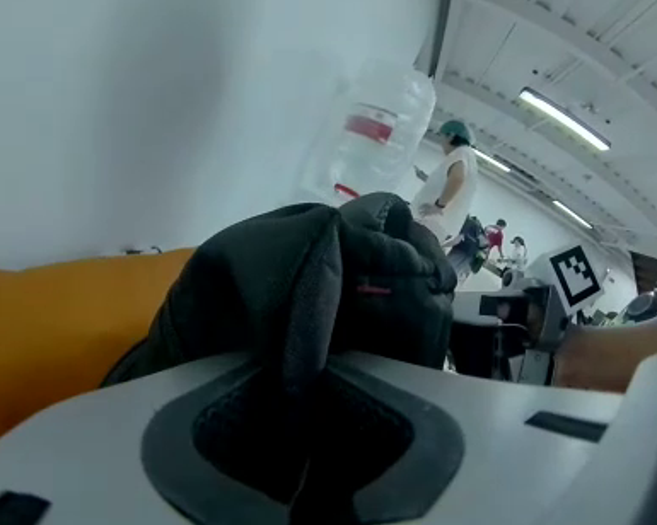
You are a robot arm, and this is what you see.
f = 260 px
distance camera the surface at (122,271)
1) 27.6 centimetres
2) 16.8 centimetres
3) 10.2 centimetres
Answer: 1)
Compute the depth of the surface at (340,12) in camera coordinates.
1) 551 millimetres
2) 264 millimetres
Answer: 1)
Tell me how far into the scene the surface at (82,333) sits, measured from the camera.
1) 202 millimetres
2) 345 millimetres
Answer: 1)
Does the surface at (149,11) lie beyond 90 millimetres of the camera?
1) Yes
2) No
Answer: 1)
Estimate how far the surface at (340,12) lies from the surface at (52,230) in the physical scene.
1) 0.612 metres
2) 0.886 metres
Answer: 2)
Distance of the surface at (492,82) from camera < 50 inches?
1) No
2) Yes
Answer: 1)
